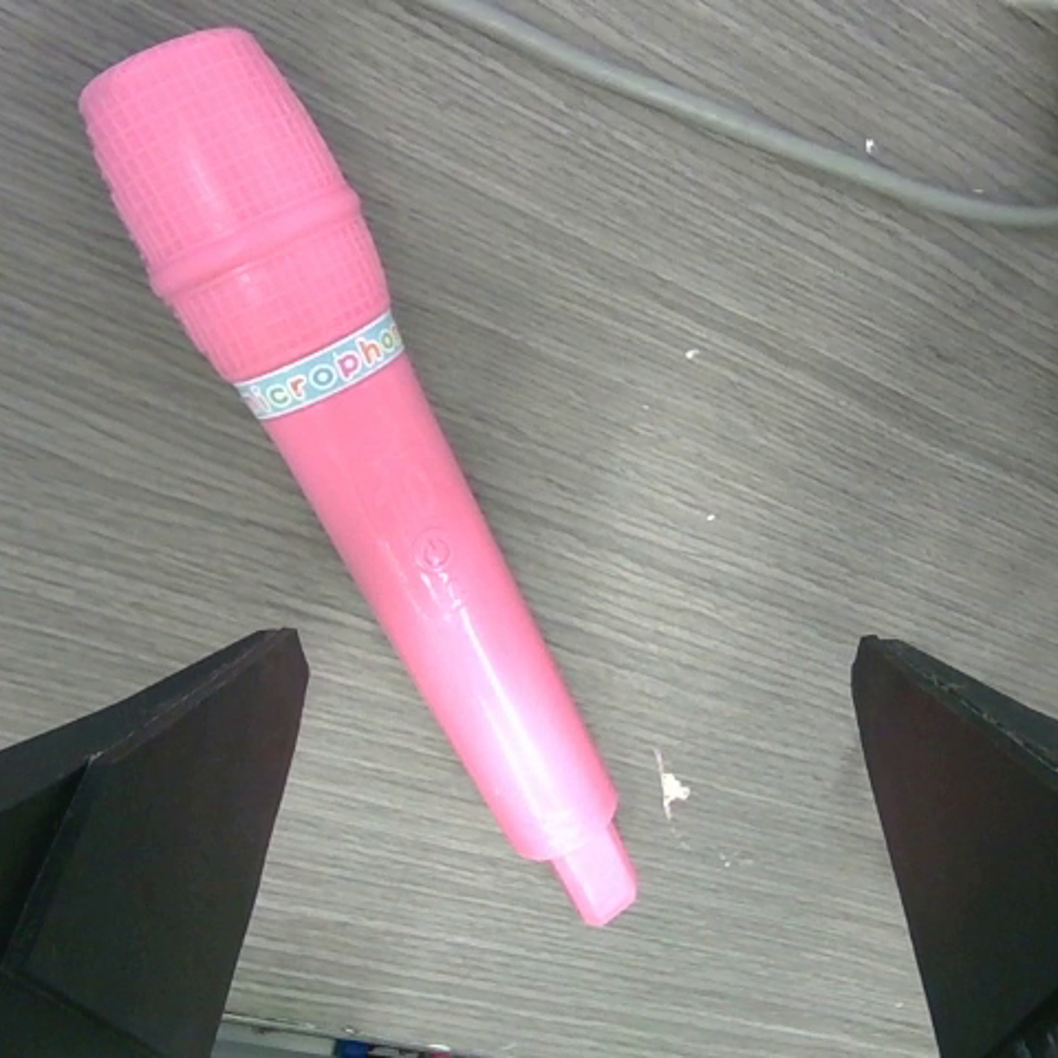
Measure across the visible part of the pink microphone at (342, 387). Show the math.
Actual size ≈ 22.2 cm
Edge pixels: (141, 54), (634, 868)
Size in pixels = √((634 − 141)² + (868 − 54)²) = 952 px
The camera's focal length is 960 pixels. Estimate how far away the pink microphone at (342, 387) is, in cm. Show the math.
Depth = focal length × actual size / size in pixels = 960 × 22.2 / 952 = 22.4 cm
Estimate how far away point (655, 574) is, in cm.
26.5
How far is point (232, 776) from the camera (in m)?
0.12
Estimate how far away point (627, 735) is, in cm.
27.5
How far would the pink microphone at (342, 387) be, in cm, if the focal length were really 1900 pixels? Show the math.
Depth = focal length × actual size / size in pixels = 1900 × 22.2 / 952 = 44.3 cm
